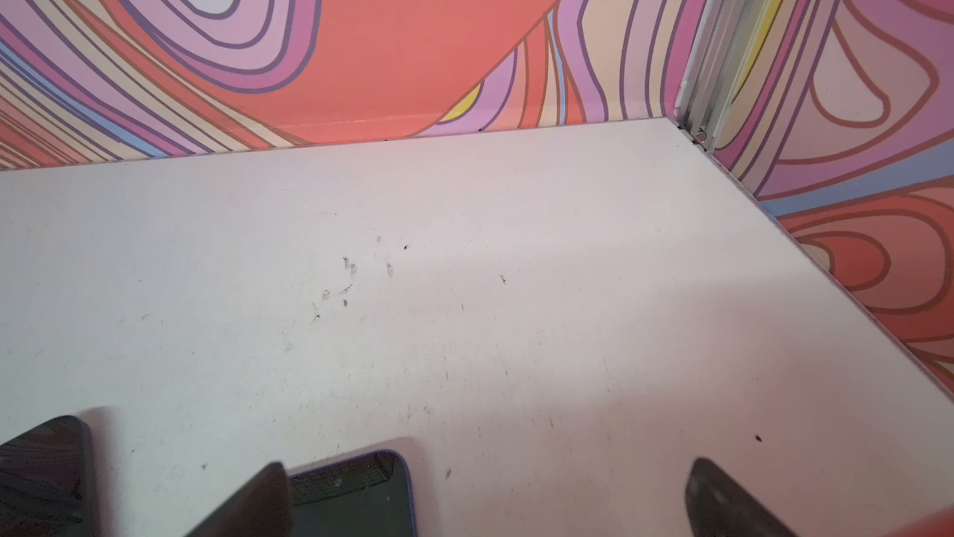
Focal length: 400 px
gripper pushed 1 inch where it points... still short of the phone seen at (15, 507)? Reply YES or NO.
YES
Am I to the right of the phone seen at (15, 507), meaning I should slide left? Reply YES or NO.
YES
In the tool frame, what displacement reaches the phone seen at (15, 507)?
left: 7.7 inches; down: 2.8 inches; forward: 1.5 inches
